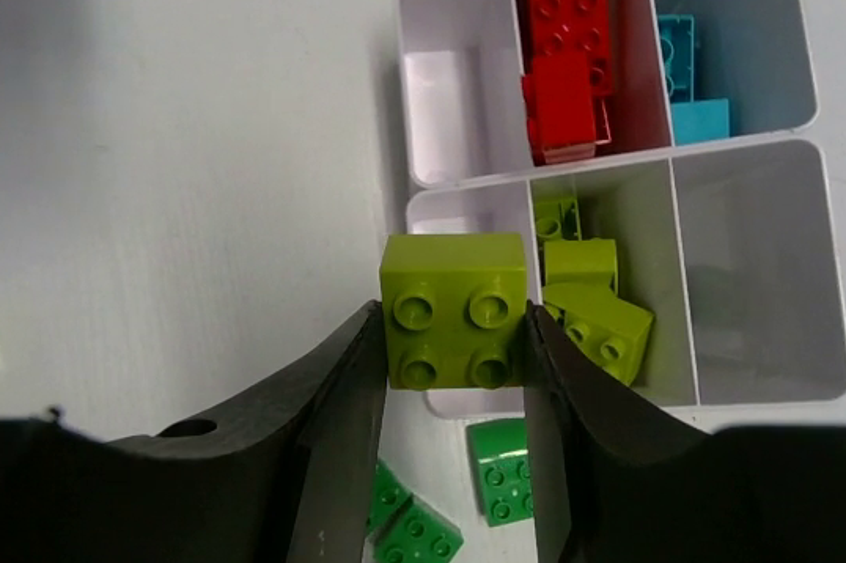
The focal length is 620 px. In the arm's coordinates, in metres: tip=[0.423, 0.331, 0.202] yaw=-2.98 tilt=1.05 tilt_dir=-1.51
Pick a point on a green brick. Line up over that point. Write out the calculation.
Green brick: at (453, 288)
Spot straight below the gripper: (457, 318)
Error right in the picture ≈ -0.003 m
Error up in the picture ≈ 0.006 m
Picture right, in the arm's axes = (cos(yaw), sin(yaw)) = (cos(-2.98), sin(-2.98)) = (-0.987, -0.161)
Picture up, in the arm's axes = (-sin(yaw), cos(yaw)) = (0.161, -0.987)
Move = error right · picture right + error up · picture up = -0.003 · (-0.987, -0.161) + 0.006 · (0.161, -0.987) = (0.004, -0.005) m
Goal = tip + move = (0.423, 0.331) + (0.004, -0.005) = (0.427, 0.326) m
Distance to move = √(0.004² + (-0.005)²) = 0.006 m
Lined up before the move (within 0.02 m)? 0.006 < 0.02, so yes
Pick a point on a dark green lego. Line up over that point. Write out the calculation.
Dark green lego: at (414, 551)
Spot straight below the gripper: (457, 318)
Error right in the picture ≈ 0.001 m
Error up in the picture ≈ -0.105 m
Picture right, in the arm's axes = (cos(yaw), sin(yaw)) = (cos(-2.98), sin(-2.98)) = (-0.987, -0.161)
Picture up, in the arm's axes = (-sin(yaw), cos(yaw)) = (0.161, -0.987)
Move = error right · picture right + error up · picture up = 0.001 · (-0.987, -0.161) + (-0.105) · (0.161, -0.987) = (-0.018, 0.103) m
Goal = tip + move = (0.423, 0.331) + (-0.018, 0.103) = (0.405, 0.434) m
Distance to move = √((-0.018)² + 0.103²) = 0.105 m
Lined up before the move (within 0.02 m)? 0.105 ≥ 0.02, so no
